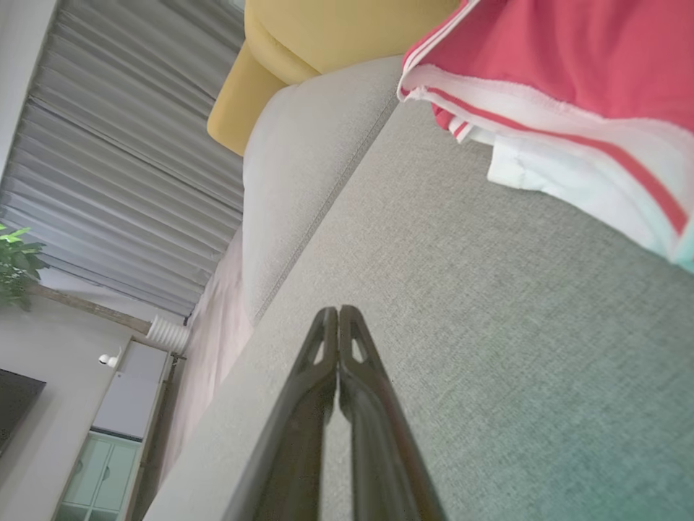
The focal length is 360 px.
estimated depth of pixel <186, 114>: 3.2 m
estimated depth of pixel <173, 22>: 3.0 m
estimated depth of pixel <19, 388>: 2.2 m
